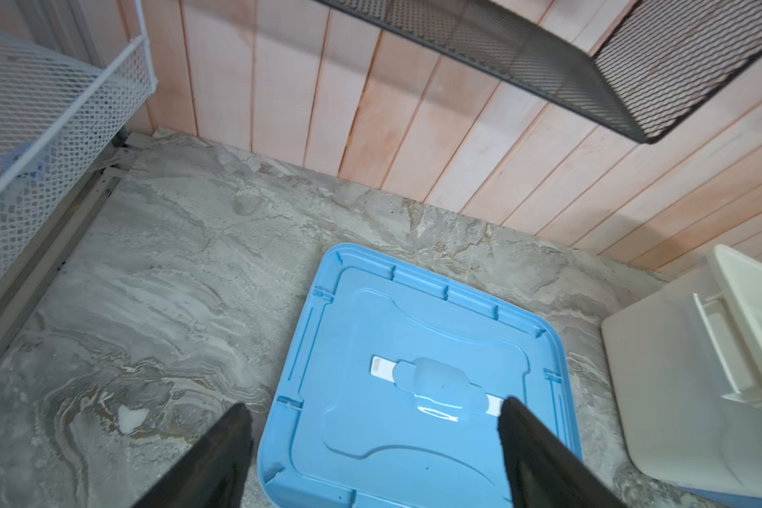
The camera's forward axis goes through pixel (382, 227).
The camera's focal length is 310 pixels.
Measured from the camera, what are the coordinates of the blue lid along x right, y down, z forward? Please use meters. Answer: (0.040, 0.120, 0.350)
